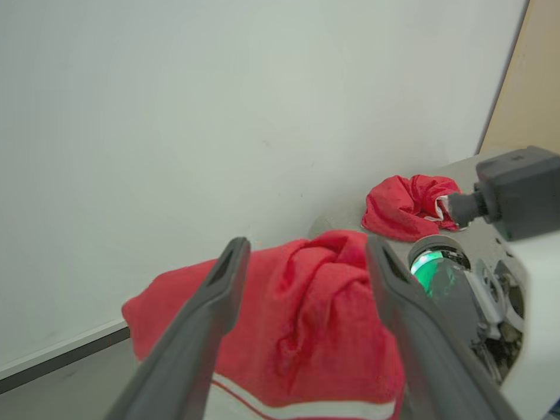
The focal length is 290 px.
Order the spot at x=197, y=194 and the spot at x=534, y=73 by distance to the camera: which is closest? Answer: spot at x=197, y=194
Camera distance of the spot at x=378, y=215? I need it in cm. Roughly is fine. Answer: 56
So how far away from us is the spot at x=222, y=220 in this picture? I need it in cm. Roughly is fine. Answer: 77
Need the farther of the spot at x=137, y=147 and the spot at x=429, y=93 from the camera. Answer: spot at x=429, y=93
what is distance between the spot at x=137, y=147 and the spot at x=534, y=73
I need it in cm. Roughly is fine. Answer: 147
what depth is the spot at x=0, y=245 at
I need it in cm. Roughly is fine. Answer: 51
